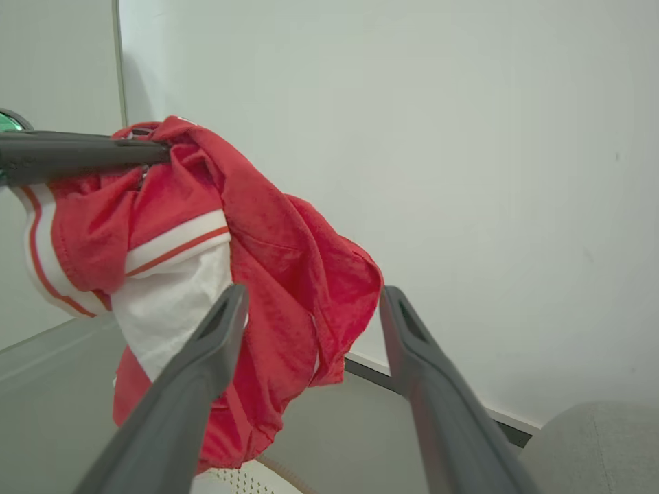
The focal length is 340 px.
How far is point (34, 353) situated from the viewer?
2.313ft

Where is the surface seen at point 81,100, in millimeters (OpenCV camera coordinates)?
(-617, -366, 828)

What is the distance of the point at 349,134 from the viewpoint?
0.707 m

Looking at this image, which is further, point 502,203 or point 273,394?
point 502,203

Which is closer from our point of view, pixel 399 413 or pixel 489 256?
pixel 489 256

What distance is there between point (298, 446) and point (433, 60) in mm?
765

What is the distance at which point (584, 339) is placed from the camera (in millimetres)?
589

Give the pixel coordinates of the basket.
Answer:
(237, 483)

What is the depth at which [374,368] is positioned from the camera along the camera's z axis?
820 millimetres

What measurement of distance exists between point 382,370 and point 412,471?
0.237m

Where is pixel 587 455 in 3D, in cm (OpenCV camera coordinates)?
(28.5, 22.8, 34.9)

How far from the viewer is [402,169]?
26.51 inches

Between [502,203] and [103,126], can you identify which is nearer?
[502,203]

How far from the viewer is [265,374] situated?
0.178m

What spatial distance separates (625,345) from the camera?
0.560 m

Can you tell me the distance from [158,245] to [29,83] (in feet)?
2.833

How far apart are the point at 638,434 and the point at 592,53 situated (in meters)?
0.504

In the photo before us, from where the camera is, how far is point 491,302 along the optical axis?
25.71 inches
